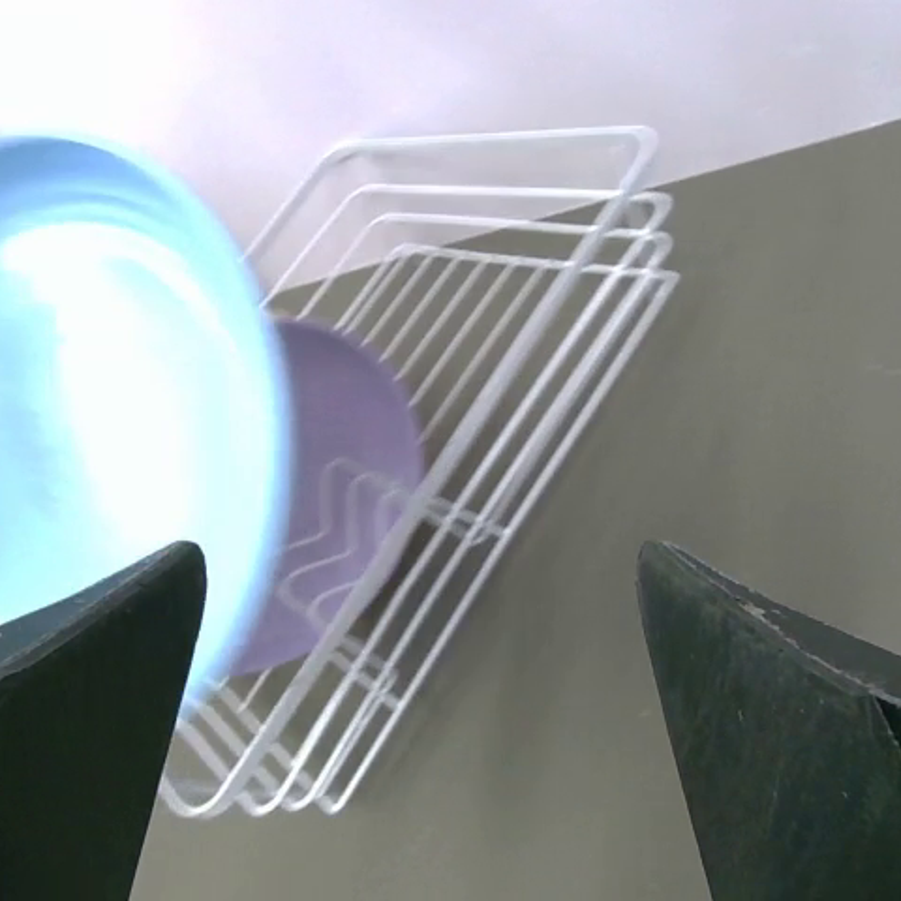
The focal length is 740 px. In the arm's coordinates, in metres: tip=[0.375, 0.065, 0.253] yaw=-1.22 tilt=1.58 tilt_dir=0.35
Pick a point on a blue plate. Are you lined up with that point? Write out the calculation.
Blue plate: at (45, 395)
Spot straight below the gripper: (719, 819)
Offset right in the picture ≈ -0.143 m
Offset up in the picture ≈ 0.103 m
Picture right, in the arm's axes = (cos(yaw), sin(yaw)) = (cos(-1.22), sin(-1.22)) = (0.344, -0.939)
Picture up, in the arm's axes = (-sin(yaw), cos(yaw)) = (0.939, 0.344)
Move = offset right × picture right + offset up × picture up = -0.143 × (0.344, -0.939) + 0.103 × (0.939, 0.344) = (0.048, 0.170) m
Goal = tip + move = (0.375, 0.065) + (0.048, 0.170) = (0.423, 0.235) m
Distance to move = √(0.048² + 0.170²) = 0.177 m
Lined up (within 0.02 m)? 0.177 ≥ 0.02, so no
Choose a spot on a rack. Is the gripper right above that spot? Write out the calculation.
Rack: at (534, 320)
Spot straight below the gripper: (719, 819)
Offset right in the picture ≈ -0.044 m
Offset up in the picture ≈ 0.329 m
Picture right, in the arm's axes = (cos(yaw), sin(yaw)) = (cos(-1.22), sin(-1.22)) = (0.344, -0.939)
Picture up, in the arm's axes = (-sin(yaw), cos(yaw)) = (0.939, 0.344)
Move = offset right × picture right + offset up × picture up = -0.044 × (0.344, -0.939) + 0.329 × (0.939, 0.344) = (0.294, 0.154) m
Goal = tip + move = (0.375, 0.065) + (0.294, 0.154) = (0.669, 0.219) m
Distance to move = √(0.294² + 0.154²) = 0.332 m
Lined up (within 0.02 m)? 0.332 ≥ 0.02, so no
